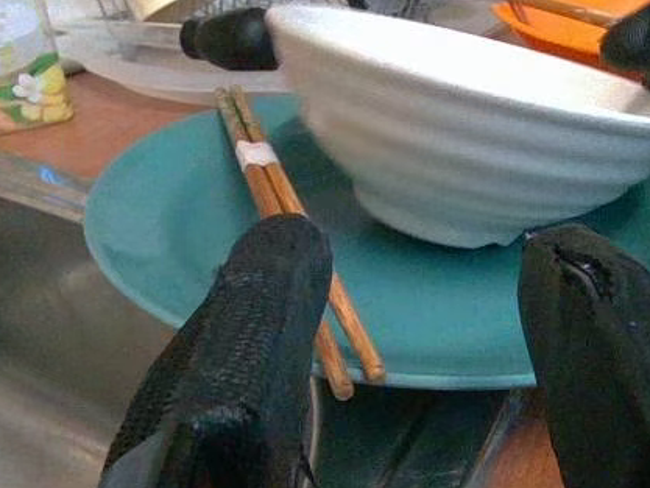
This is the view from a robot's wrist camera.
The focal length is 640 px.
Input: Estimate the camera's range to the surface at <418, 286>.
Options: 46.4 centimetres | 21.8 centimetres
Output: 21.8 centimetres
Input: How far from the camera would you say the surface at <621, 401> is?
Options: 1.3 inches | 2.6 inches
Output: 2.6 inches
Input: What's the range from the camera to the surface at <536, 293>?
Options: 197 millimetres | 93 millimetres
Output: 93 millimetres
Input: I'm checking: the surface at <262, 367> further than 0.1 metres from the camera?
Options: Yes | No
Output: No
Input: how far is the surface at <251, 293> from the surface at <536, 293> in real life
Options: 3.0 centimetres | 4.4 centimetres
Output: 4.4 centimetres
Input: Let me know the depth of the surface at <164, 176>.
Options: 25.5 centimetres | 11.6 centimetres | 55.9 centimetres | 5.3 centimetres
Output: 25.5 centimetres
